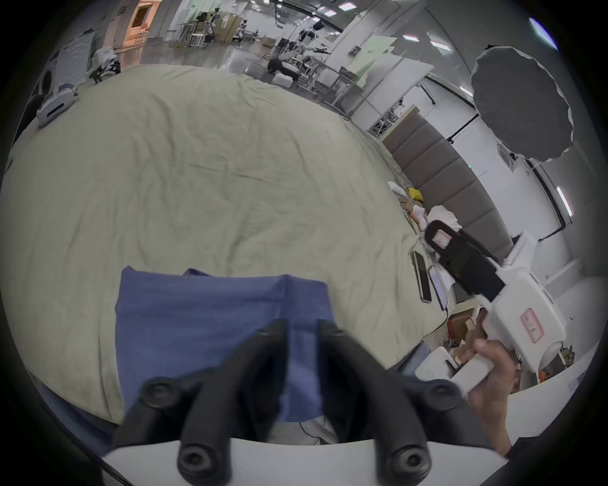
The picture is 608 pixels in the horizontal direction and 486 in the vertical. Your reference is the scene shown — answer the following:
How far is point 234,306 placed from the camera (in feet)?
0.57

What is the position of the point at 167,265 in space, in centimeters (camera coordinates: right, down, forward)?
(-15.6, 2.5, 16.7)

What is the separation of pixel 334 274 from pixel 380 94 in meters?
3.33

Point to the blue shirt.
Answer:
(210, 328)

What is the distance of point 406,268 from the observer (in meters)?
0.44

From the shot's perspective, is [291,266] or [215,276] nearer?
[215,276]

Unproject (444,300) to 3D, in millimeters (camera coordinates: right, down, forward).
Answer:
(511, 207, 505)

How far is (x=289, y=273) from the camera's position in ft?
0.81

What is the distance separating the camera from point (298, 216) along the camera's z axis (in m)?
0.31

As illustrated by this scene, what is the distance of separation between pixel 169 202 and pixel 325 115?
82.6 centimetres

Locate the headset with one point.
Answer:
(54,105)

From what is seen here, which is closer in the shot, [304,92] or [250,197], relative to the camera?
[250,197]

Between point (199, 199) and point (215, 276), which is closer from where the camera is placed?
point (215, 276)

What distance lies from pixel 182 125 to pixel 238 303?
0.37 m

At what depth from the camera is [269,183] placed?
12.23 inches

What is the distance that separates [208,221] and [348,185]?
0.37 metres

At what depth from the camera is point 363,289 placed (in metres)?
0.31

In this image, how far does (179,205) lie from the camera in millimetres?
203

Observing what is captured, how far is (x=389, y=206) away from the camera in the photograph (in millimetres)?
553
